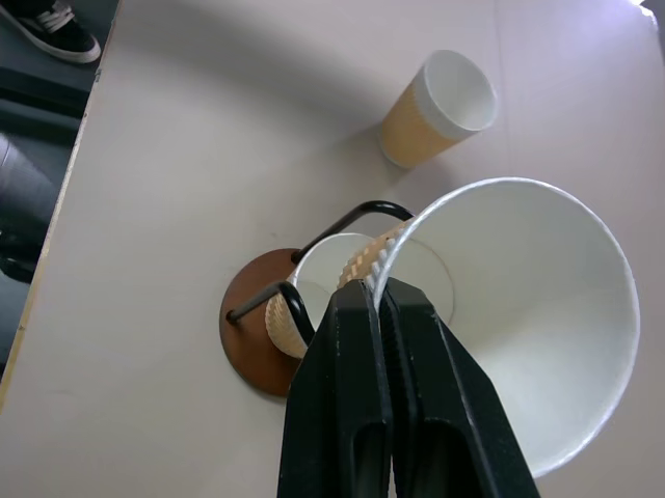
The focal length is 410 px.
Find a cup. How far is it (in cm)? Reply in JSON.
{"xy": [409, 134], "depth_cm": 34.4}
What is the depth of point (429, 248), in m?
0.15
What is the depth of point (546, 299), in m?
0.12
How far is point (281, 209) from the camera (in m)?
0.32
